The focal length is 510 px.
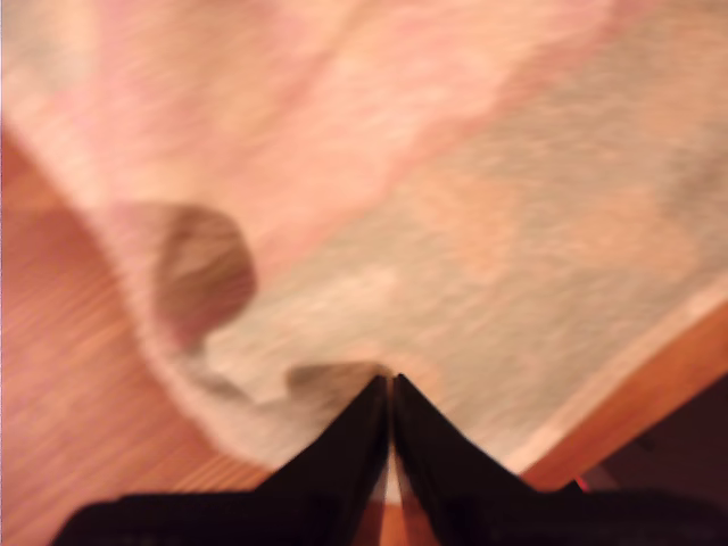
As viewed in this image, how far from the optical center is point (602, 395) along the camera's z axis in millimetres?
177

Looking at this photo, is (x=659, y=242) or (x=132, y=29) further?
(x=659, y=242)

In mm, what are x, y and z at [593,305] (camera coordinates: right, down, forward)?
(70, 7, 166)

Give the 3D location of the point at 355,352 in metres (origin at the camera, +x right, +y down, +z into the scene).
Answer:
(-0.007, 0.022, 0.161)

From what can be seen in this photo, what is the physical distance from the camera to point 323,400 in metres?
0.16

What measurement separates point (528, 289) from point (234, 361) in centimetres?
9.4

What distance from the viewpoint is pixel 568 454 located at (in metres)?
0.18

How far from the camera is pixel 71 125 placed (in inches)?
5.38

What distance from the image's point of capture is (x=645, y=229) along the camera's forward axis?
0.16 metres

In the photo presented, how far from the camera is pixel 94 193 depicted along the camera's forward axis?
14.1 centimetres

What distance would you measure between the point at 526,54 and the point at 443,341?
8.8 cm

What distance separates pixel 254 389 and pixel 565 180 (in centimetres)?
11.5

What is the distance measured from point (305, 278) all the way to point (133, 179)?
5.4 centimetres

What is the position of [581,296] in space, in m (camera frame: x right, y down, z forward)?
(0.066, 0.004, 0.165)

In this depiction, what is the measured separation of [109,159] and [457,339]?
0.11 meters

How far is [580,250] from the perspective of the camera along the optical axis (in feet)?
0.53

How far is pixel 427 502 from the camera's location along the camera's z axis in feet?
0.28

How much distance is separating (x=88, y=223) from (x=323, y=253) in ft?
0.21

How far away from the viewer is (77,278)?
14.8 centimetres
